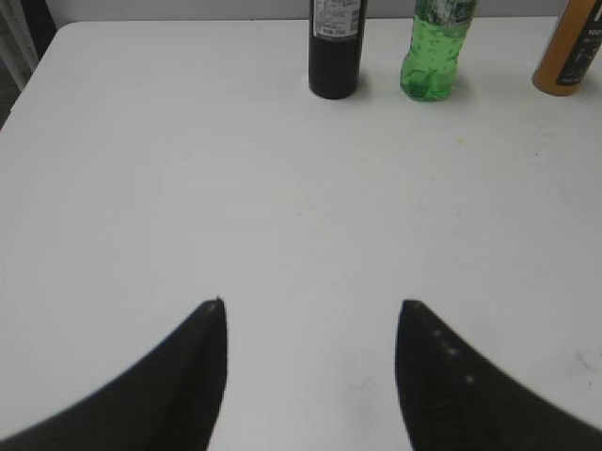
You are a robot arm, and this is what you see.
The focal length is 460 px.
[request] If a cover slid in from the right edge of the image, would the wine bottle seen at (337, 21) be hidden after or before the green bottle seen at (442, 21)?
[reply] after
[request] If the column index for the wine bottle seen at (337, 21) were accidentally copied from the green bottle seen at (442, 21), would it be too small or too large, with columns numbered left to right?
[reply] too large
